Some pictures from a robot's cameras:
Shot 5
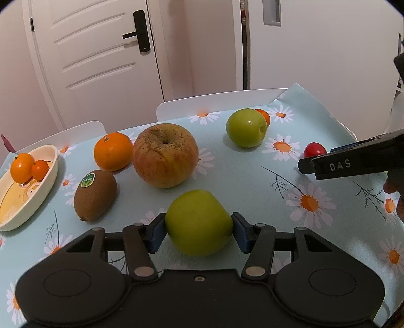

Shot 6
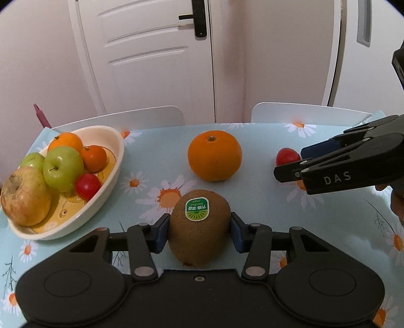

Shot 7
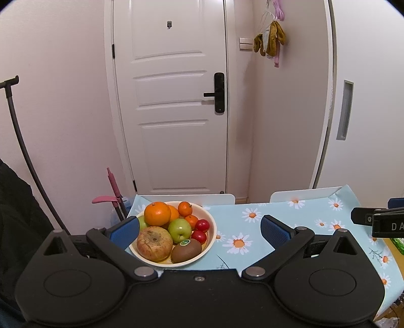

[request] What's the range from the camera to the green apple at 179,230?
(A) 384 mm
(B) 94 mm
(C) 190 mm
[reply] (A)
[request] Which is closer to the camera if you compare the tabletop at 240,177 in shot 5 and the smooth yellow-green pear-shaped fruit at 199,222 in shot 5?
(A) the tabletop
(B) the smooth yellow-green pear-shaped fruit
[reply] (B)
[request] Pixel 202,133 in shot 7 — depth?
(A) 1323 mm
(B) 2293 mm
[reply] (A)
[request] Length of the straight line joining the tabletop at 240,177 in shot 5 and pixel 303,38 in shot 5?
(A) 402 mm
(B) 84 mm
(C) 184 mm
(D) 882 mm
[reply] (A)
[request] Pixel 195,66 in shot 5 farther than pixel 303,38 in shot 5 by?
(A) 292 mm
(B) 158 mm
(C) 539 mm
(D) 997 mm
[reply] (C)
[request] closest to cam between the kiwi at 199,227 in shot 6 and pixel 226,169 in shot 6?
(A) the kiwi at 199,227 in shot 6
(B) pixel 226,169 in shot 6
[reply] (A)
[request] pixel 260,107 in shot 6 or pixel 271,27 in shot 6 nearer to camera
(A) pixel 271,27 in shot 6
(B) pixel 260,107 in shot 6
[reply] (B)
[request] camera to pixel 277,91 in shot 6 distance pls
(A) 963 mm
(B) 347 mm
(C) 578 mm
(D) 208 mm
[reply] (C)
